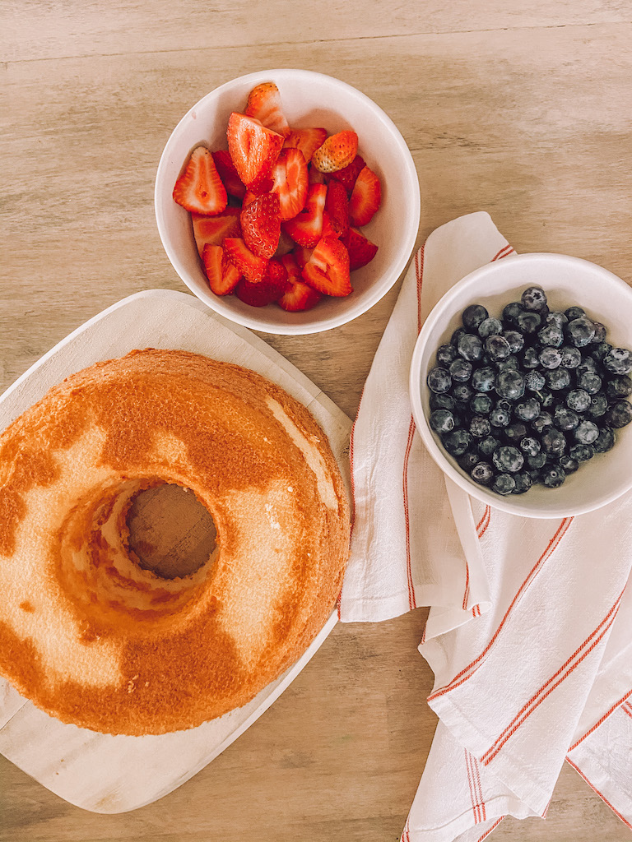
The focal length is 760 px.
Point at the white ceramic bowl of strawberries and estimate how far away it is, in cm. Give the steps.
Position in the image: (288, 201)
Edge pixels: (192, 109), (384, 293)
Size in the image = sqrt((384 - 192)^2 + (293 - 109)^2) = 266 px
Real size ≈ 15.5 cm
Distance from the camera = focal length * real size / size in the image = 760 * 15.5 / 266 = 44.3 cm
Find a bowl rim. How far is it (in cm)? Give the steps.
Position in the image: (406, 221)
Edge pixels: (224, 82), (363, 312)
Size in the image = sqrt((363 - 224)^2 + (312 - 82)^2) = 269 px
Real size ≈ 15.3 cm
Distance from the camera = focal length * real size / size in the image = 760 * 15.3 / 269 = 43.2 cm
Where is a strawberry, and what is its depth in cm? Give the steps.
Position in the image: (252, 148)
Edge pixels: (242, 113), (256, 191)
Size in the image = sqrt((256 - 242)^2 + (191 - 113)^2) = 79 px
Real size ≈ 4.4 cm
Distance from the camera = focal length * real size / size in the image = 760 * 4.4 / 79 = 42.3 cm
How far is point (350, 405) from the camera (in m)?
0.523
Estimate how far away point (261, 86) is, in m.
0.435
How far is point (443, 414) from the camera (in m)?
0.444
